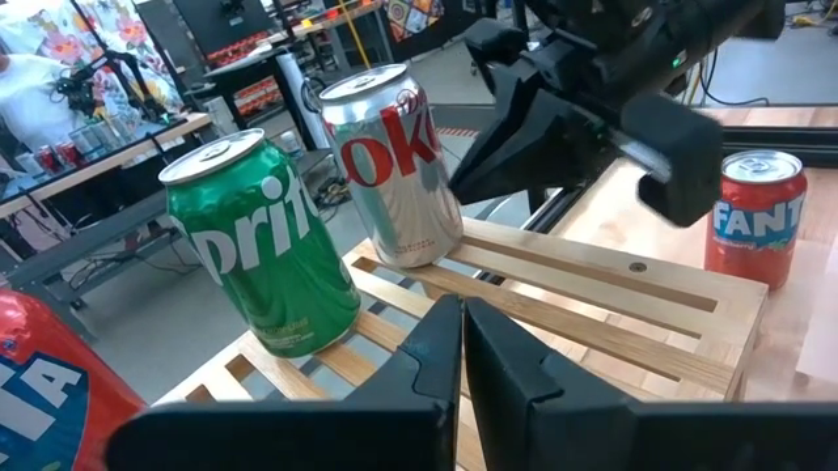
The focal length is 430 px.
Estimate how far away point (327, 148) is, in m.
3.479
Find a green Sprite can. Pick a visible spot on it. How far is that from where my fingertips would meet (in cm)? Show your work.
Where the fingertips would meet: pixel (462, 313), depth ≈ 11.0 cm
Green Sprite can: pixel (242, 209), depth ≈ 19.3 cm
Ahead = object depth - fingertip depth = 19.3 - 11.0 = 8.3 cm
Right of the fingertips ≈ -9.2 cm
Down from the fingertips ≈ -3.3 cm
Total distance = √(ahead² + right² + down²) = √(8.3² + (-9.2)² + (-3.3)²) = 12.8 cm
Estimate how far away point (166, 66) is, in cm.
349.9
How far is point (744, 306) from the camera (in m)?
0.195
